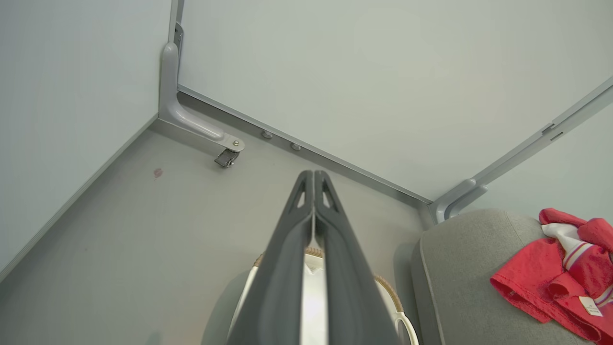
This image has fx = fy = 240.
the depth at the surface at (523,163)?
I'd estimate 29 in.
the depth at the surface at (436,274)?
I'd estimate 21 in.
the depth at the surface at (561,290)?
I'd estimate 14 in.
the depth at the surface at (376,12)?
I'd estimate 19 in.
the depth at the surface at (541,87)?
I'd estimate 22 in.
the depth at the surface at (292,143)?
I'd estimate 32 in.
